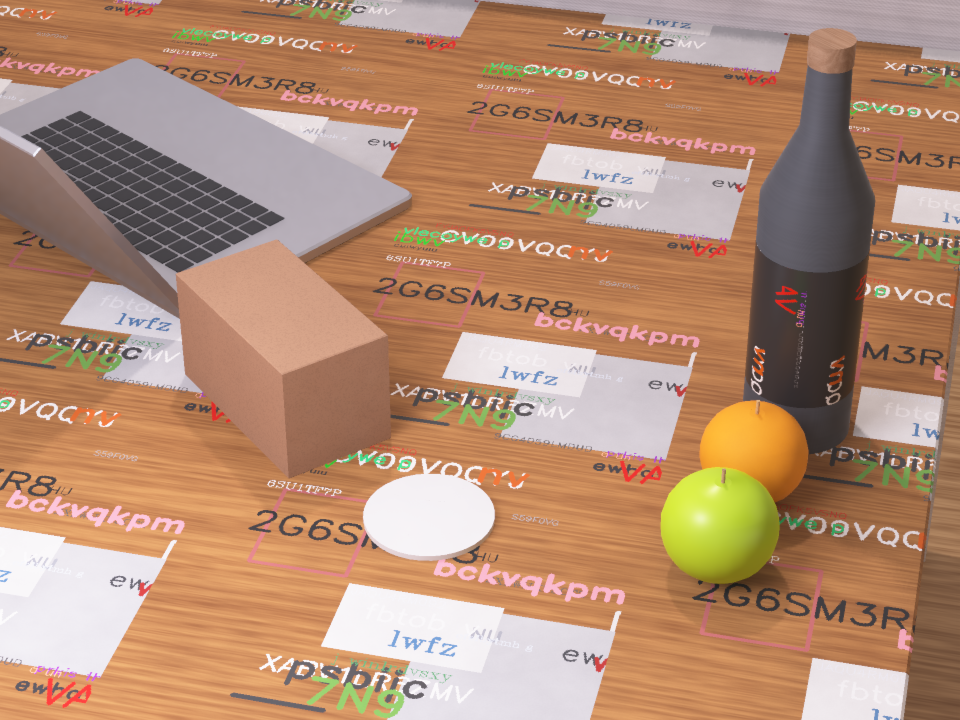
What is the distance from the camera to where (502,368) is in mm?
1634

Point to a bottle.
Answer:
[813,257]

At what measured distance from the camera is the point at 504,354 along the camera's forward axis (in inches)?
64.93

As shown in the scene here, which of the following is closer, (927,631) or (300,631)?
(300,631)

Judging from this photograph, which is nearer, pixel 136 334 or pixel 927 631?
pixel 136 334

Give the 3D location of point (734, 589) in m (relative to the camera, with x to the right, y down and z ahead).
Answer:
(0.164, 0.147, 1.430)

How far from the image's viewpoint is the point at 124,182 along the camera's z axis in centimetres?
183.2

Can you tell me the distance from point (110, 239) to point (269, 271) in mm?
117

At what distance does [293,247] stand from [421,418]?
0.236 metres

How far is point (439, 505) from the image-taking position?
4.905 ft

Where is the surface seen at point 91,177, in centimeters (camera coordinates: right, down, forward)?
(-32.1, -15.1, 183.9)

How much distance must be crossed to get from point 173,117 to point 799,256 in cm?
68.1

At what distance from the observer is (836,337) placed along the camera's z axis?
58.89 inches

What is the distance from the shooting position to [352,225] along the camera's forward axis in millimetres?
1778

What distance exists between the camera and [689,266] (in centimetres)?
174.9

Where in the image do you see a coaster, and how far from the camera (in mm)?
(429, 517), 1484 mm

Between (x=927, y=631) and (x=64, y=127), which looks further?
(x=927, y=631)

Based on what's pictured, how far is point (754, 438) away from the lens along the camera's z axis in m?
1.460

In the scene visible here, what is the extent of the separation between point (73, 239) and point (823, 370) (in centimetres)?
58.4
